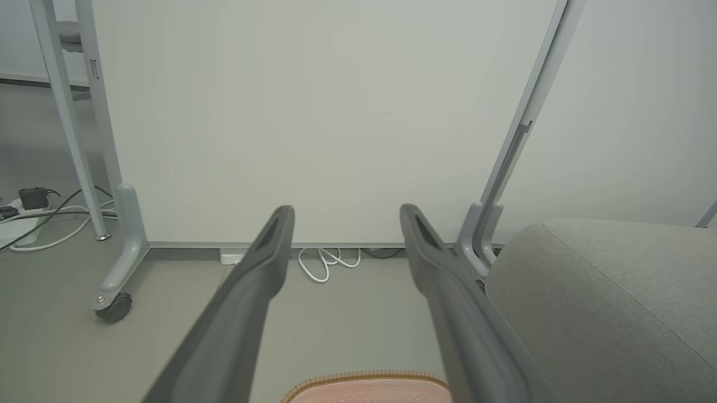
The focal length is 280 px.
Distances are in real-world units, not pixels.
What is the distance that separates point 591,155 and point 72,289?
4.904 ft

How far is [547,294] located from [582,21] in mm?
659

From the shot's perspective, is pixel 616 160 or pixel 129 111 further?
pixel 616 160

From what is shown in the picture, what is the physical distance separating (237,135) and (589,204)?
45.62 inches

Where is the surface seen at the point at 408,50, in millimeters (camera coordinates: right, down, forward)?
(109, -321, 609)

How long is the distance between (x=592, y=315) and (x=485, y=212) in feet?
1.631

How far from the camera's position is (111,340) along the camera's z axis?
54.0 cm

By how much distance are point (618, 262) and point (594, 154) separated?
21.71 inches

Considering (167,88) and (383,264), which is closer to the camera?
(167,88)

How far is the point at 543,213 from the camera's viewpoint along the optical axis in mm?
939

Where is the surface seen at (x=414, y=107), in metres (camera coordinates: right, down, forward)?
(0.136, -0.213, 0.674)

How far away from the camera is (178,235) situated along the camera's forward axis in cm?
71.5

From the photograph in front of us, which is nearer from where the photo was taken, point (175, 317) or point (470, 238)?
point (175, 317)

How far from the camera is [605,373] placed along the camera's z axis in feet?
1.271

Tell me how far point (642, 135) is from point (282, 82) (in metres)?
1.099

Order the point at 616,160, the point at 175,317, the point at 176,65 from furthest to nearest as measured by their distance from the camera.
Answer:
the point at 616,160, the point at 175,317, the point at 176,65

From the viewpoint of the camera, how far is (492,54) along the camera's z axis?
2.126 feet

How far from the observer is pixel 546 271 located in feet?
1.702

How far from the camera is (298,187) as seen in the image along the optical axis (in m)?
0.716

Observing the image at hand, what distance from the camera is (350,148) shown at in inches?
27.28

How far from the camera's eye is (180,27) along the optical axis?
20.03 inches

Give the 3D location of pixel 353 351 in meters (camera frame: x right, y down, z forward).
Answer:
(-0.014, 0.361, 0.617)

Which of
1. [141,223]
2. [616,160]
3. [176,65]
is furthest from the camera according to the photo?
[616,160]
